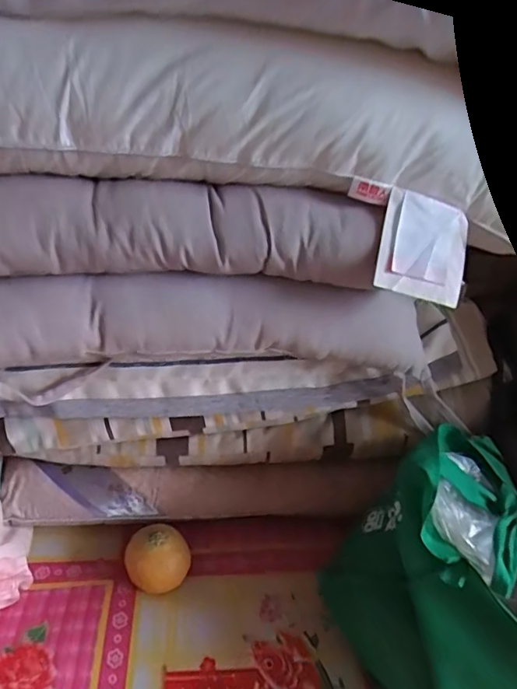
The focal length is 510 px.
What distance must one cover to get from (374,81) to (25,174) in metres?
0.280

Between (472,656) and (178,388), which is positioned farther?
(178,388)

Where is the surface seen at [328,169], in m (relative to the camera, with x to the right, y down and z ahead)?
(0.055, -0.138, 0.404)

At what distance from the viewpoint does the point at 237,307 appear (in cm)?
44.8

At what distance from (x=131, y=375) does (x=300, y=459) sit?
213 mm

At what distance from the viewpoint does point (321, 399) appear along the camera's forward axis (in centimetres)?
52.3

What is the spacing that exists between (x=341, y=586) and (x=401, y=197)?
14.42 inches

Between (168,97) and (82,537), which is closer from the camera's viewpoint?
(168,97)

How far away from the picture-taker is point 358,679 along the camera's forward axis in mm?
486

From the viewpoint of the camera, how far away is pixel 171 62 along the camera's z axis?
36.7cm

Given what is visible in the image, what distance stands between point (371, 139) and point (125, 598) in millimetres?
490

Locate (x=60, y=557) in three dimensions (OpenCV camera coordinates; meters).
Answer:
(-0.221, 0.238, 0.573)

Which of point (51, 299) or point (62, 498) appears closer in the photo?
point (51, 299)

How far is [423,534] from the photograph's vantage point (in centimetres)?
42.2

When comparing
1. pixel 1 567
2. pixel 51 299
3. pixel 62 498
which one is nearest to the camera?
pixel 51 299

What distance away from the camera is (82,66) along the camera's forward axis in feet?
1.177

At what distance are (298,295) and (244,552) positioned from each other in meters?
0.313

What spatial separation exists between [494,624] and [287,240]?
0.338 metres

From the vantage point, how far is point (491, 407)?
0.566 metres

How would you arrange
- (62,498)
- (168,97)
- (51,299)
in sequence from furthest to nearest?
(62,498) → (51,299) → (168,97)

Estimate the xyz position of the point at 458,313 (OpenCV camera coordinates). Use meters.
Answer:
(0.225, -0.035, 0.578)

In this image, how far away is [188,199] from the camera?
0.410 metres

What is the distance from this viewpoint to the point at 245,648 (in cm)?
50.6
